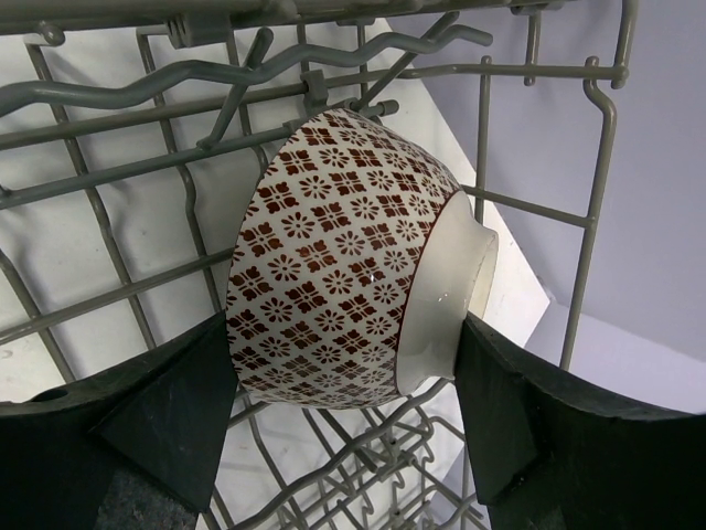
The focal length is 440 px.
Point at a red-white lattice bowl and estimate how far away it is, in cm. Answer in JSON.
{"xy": [364, 256], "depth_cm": 11.0}
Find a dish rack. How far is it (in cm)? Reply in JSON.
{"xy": [329, 496], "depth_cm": 27.7}
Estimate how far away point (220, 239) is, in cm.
17.4
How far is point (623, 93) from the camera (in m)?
0.176
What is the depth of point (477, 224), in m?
0.137
